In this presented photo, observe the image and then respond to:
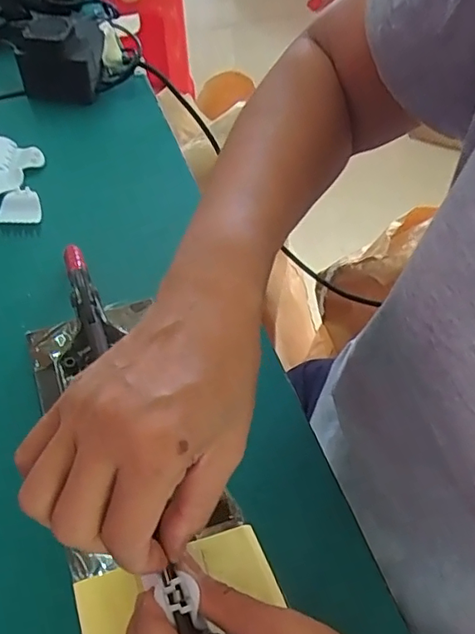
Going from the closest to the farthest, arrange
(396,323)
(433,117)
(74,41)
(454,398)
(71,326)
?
(454,398)
(396,323)
(433,117)
(71,326)
(74,41)

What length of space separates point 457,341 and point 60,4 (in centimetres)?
60.0

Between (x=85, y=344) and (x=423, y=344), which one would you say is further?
(x=85, y=344)

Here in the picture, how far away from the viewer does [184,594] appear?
0.763ft

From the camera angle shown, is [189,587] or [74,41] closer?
[189,587]

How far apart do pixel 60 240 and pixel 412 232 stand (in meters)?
0.341

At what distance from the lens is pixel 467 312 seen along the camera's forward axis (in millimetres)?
226

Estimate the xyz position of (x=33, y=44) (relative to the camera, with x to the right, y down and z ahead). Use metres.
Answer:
(-0.190, -0.247, 0.512)

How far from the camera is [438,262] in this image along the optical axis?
235 millimetres

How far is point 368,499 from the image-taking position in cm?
36.3

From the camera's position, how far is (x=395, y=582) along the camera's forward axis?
312 mm

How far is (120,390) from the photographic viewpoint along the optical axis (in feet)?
0.683

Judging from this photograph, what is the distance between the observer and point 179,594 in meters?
0.232

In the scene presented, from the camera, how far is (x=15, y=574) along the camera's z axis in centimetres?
27.8

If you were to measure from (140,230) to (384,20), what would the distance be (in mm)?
250

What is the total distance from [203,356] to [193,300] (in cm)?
3.0

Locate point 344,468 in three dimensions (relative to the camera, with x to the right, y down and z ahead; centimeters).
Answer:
(8.3, 12.0, 41.3)

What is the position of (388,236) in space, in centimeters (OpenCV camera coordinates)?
(14.6, -7.5, 56.0)

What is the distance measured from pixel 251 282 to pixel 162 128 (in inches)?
14.09

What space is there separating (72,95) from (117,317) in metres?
0.269

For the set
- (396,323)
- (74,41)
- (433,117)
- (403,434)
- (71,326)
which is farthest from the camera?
(74,41)

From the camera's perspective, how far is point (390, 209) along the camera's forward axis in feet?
2.588

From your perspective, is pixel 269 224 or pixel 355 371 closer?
pixel 269 224
